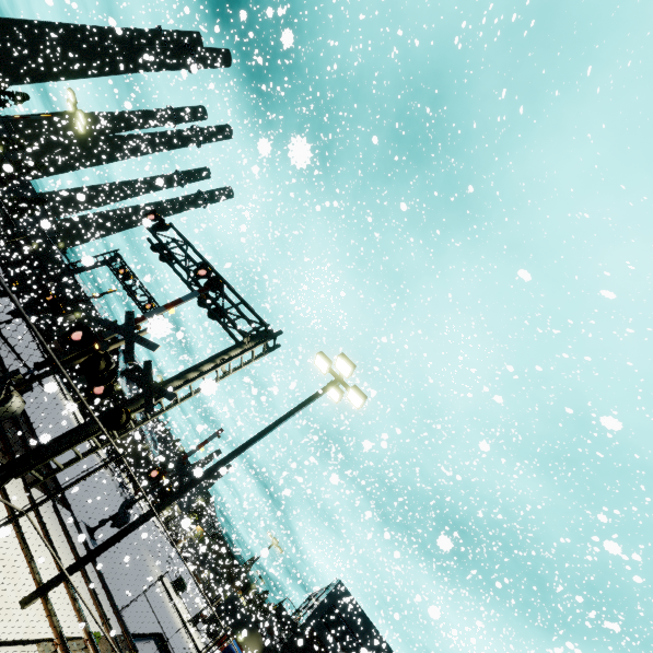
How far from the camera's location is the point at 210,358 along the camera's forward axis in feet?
38.2

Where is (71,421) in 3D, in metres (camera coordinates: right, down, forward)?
(-25.81, 9.67, 34.54)

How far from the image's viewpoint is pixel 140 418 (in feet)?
183

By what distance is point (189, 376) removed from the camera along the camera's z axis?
11105mm

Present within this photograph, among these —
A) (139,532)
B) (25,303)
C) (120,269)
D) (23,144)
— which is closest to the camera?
(120,269)

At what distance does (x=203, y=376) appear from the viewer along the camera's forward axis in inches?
432

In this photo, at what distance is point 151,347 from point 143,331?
73cm

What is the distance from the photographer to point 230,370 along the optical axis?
1191 centimetres

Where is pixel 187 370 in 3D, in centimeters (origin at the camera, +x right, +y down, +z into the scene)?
(-452, 144, 1118)

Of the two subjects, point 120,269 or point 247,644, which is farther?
point 247,644

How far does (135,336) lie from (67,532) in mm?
8670

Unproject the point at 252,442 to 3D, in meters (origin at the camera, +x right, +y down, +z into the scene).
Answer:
(-2.29, 3.53, 10.49)

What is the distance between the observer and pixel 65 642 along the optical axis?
7.81 metres

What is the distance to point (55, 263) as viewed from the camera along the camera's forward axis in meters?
56.6

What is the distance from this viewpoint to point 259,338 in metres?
12.6

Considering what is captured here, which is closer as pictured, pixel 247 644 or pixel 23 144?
pixel 247 644

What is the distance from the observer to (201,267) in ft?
44.0

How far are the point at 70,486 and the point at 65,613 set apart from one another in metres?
6.06

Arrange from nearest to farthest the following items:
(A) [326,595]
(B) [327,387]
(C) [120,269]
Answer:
(B) [327,387]
(C) [120,269]
(A) [326,595]

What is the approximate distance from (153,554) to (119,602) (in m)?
29.4

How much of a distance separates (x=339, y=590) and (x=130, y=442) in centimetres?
3375

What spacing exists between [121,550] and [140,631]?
284 inches

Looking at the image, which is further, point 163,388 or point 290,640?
point 290,640
